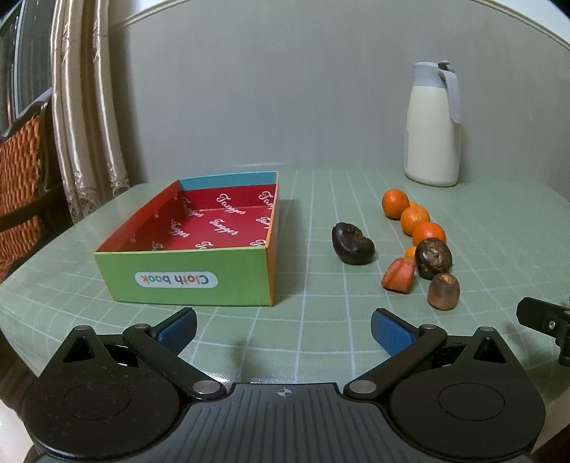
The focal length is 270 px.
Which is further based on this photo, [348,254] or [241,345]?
[348,254]

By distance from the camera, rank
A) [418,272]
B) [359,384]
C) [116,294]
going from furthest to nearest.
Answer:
[418,272] → [116,294] → [359,384]

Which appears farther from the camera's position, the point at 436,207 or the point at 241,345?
the point at 436,207

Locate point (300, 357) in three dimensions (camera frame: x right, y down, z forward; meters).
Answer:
(0.011, 0.079, 0.180)

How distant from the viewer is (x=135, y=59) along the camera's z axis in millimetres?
565

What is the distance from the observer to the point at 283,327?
208 millimetres

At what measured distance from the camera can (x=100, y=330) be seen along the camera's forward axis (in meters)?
0.197

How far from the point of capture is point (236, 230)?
0.362m

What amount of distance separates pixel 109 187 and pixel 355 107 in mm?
747

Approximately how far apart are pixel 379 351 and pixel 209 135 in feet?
2.217

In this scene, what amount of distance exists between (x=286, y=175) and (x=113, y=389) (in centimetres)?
60.1

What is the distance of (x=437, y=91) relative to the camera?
0.408 meters

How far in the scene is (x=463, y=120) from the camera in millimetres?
528

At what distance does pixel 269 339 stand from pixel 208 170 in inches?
24.53

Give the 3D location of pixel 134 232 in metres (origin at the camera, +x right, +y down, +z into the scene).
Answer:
(-0.183, -0.016, 0.290)

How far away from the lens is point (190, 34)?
523mm

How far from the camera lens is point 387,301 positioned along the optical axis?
22.4 centimetres

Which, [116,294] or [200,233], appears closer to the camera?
[116,294]

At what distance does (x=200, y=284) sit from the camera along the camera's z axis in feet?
0.709

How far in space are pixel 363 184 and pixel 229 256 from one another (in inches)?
16.23

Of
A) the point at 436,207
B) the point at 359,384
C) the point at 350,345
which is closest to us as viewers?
the point at 359,384

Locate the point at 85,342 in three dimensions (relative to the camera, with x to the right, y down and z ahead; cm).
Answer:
(-7.2, 3.5, 7.2)

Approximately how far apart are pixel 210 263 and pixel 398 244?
8.94 inches
